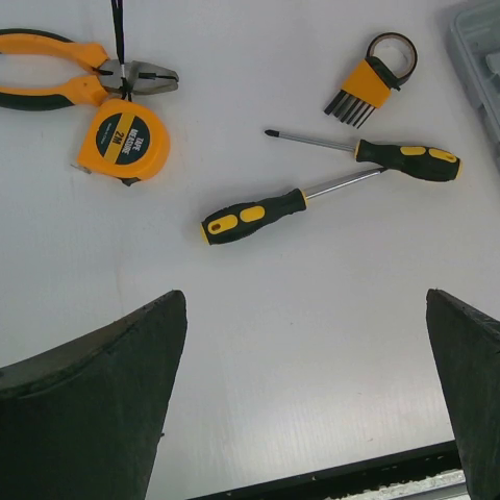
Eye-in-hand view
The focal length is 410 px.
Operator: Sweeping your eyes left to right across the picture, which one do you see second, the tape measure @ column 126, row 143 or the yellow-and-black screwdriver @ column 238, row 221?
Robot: the yellow-and-black screwdriver
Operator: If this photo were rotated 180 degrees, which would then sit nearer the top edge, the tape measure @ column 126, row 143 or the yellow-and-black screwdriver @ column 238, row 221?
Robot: the yellow-and-black screwdriver
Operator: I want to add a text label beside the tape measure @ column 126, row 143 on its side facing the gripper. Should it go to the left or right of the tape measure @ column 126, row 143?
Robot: right
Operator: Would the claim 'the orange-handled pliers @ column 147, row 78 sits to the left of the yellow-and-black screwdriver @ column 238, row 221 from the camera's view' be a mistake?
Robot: no
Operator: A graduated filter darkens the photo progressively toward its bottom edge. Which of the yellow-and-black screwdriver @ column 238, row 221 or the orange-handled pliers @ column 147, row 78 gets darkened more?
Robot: the yellow-and-black screwdriver
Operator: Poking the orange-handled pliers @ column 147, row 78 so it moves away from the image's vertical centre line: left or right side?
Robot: right
